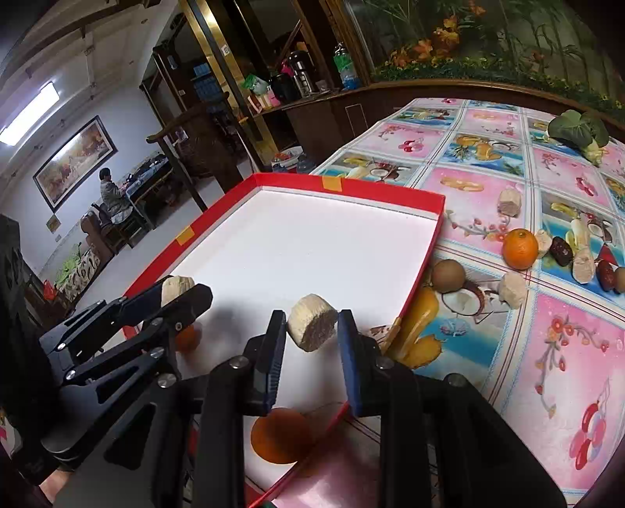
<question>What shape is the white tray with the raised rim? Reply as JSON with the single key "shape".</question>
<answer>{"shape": "rectangular"}</answer>
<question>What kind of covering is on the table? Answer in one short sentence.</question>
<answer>The table has a colourful patterned cloth with pictures of fruit in squares.</answer>
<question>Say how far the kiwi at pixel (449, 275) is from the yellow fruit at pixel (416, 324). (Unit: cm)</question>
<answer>~4.0 cm</answer>
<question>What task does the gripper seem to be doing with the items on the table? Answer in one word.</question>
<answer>Sorting</answer>
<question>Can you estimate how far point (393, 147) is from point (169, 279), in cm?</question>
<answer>~35.3 cm</answer>
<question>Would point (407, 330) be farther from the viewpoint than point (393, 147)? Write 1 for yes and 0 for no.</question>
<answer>0</answer>
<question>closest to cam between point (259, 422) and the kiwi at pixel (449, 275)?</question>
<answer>point (259, 422)</answer>
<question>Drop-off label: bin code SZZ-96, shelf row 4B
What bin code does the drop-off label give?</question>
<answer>Bin code SZZ-96</answer>
